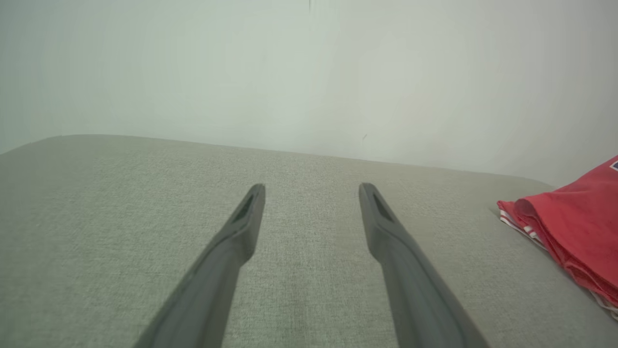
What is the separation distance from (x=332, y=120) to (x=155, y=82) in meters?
0.38

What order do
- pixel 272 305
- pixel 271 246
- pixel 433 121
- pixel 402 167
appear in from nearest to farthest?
pixel 272 305
pixel 271 246
pixel 402 167
pixel 433 121

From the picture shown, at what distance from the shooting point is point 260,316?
157 millimetres

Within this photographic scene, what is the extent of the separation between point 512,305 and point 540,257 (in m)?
0.11

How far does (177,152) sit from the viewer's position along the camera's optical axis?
33.7 cm

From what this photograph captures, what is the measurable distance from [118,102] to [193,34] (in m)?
0.21

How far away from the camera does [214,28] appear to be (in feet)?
1.39

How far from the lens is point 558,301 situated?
20.6 cm

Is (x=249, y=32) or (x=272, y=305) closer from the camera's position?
(x=272, y=305)

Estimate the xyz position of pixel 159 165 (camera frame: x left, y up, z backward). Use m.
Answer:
(0.192, 0.024, -0.294)

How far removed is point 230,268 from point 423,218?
10.50 inches

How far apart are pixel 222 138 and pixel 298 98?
0.20 metres

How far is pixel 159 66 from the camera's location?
0.44 meters

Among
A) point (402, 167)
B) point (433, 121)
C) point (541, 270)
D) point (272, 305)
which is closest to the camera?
point (272, 305)

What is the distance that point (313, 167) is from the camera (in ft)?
1.17

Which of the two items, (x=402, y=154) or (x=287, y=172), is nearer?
(x=287, y=172)

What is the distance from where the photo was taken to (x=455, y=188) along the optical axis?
1.222 feet

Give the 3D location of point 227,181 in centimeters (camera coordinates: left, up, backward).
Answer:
(9.8, 0.2, -27.9)

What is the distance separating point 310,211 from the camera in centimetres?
25.4

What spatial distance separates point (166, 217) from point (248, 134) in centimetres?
35.3

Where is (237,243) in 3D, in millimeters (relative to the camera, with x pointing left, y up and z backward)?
(23, -19, -74)

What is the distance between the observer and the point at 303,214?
0.817 ft

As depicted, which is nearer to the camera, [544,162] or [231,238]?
[231,238]
